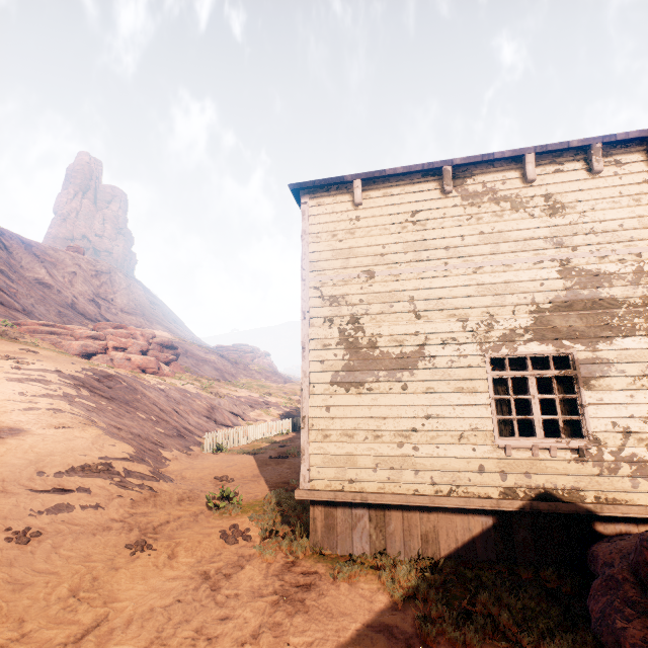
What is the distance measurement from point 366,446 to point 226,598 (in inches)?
116

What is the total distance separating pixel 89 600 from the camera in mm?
4402

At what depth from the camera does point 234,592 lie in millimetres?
4578

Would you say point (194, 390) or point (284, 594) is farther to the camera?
point (194, 390)

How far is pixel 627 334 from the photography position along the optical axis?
5.29 metres

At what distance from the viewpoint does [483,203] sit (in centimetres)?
627

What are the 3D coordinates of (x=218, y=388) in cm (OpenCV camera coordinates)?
(-1052, 639, 3222)

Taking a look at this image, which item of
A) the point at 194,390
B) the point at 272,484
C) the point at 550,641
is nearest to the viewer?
the point at 550,641

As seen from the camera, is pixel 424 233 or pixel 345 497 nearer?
pixel 345 497

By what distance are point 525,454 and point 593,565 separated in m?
1.48

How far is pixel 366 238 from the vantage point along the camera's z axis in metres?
6.64

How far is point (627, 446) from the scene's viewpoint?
4.98m

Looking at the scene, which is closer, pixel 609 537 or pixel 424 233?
pixel 609 537

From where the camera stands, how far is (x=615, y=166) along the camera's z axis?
5.89 metres

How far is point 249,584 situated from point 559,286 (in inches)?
274

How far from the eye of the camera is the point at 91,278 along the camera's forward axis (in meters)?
58.7

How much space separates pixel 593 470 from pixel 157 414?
58.9ft

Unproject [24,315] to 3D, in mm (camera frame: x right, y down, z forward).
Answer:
(-27140, -781, 29391)

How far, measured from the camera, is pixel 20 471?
24.2ft

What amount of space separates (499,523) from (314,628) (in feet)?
10.7

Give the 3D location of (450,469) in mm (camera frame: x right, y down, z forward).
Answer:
(2112, 2435, 5430)

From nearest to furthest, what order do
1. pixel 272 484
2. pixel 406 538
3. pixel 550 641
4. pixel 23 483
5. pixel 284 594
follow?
pixel 550 641 < pixel 284 594 < pixel 406 538 < pixel 23 483 < pixel 272 484

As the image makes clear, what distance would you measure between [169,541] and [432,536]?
489 cm
